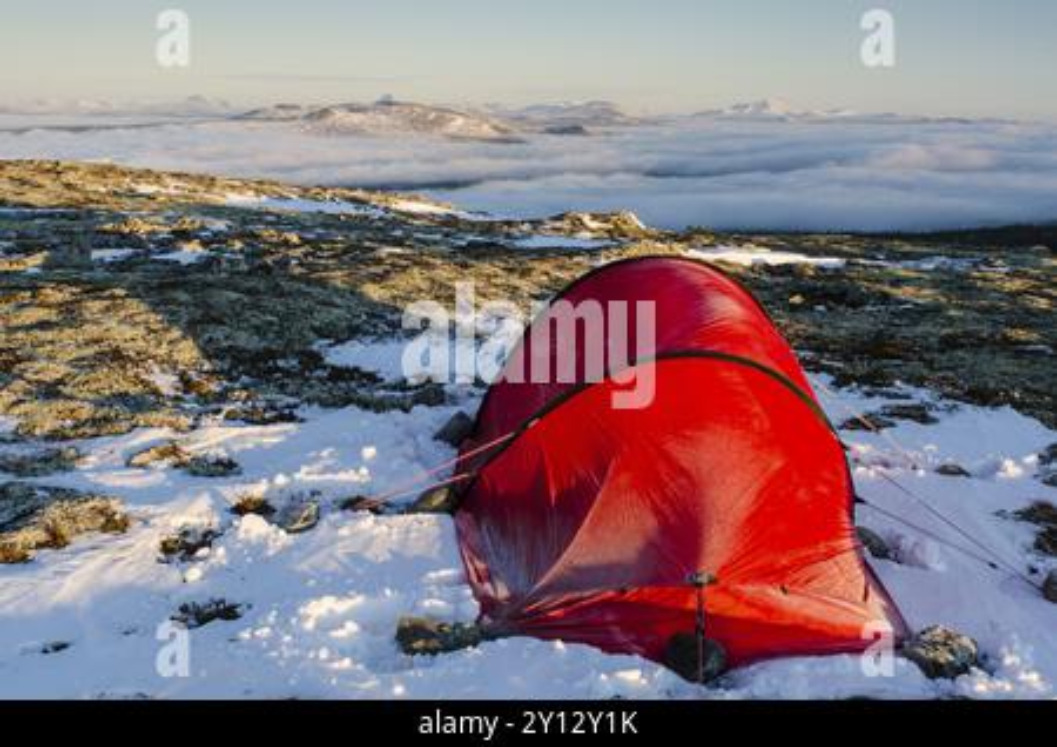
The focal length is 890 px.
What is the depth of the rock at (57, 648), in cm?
863.3
